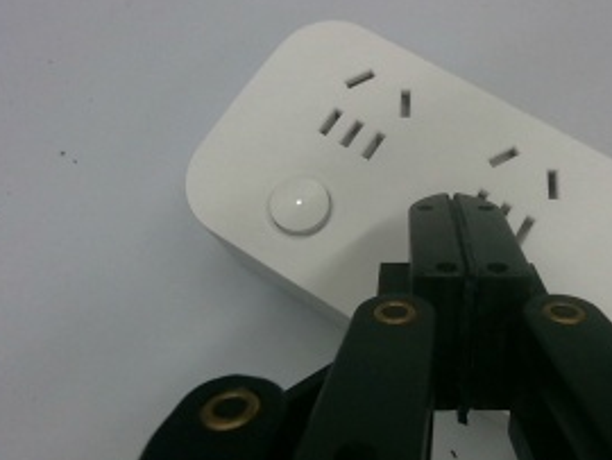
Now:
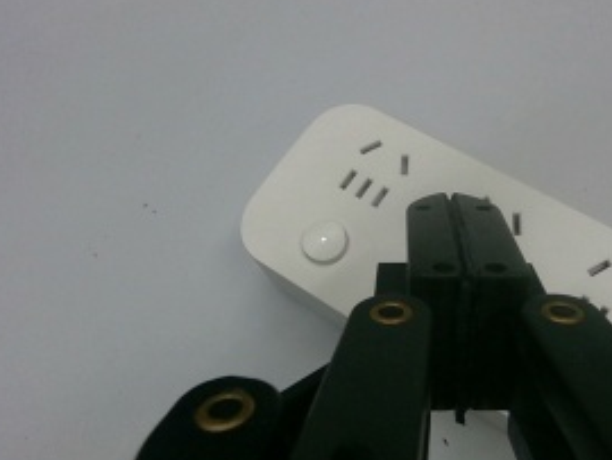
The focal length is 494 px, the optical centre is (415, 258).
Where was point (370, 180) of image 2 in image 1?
[360, 122]
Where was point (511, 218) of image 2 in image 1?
[544, 179]
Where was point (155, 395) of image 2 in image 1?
[81, 400]
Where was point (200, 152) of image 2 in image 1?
[134, 85]
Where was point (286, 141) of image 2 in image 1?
[246, 72]
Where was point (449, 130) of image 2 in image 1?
[454, 63]
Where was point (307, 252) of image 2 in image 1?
[276, 220]
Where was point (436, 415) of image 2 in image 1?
[439, 415]
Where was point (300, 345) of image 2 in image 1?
[269, 335]
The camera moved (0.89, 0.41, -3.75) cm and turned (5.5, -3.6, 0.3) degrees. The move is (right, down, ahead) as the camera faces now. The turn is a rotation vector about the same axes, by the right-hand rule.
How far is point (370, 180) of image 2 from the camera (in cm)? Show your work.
Same point in image 1: (360, 122)
Lens distortion: small
Corrected for the turn = (360, 122) rotated by (-5.5, 3.6, -0.3) degrees = (392, 173)
Disparity in x = 392 - 370 = 22 px
Pixels from centre = 392 - 415 = -23 px
Depth = (focal length * move right - pixels from centre * move ahead) / disparity = (494 * 0.89 - (-23) * (-3.75)) / 22 = (439.66 - 86.25) / 22 = 353.41 / 22 = 16.1 cm
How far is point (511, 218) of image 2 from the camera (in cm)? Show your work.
Same point in image 1: (544, 179)
Lens distortion: small
Corrected for the turn = (544, 179) rotated by (-5.5, 3.6, -0.3) degrees = (576, 225)
Disparity in x = 576 - 511 = 65 px
Pixels from centre = 576 - 415 = 161 px
Depth = (focal length * move right - pixels from centre * move ahead) / disparity = (494 * 0.89 - 161 * (-3.75)) / 65 = (439.66 - (-603.75)) / 65 = 1043.41 / 65 = 16.1 cm
